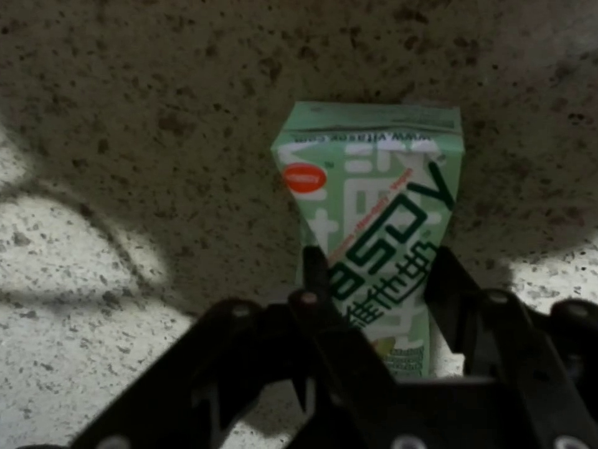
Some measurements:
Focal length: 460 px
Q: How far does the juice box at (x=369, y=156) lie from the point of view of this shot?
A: Looks like 136 mm.
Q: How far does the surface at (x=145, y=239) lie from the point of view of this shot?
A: Looks like 234 mm.
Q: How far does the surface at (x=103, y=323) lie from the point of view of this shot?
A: Looks like 273 mm.
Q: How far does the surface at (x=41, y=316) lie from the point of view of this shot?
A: Looks like 278 mm.
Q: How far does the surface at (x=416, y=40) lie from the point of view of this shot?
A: Looks like 168 mm.
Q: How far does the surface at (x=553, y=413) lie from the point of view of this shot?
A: Looks like 77 mm.
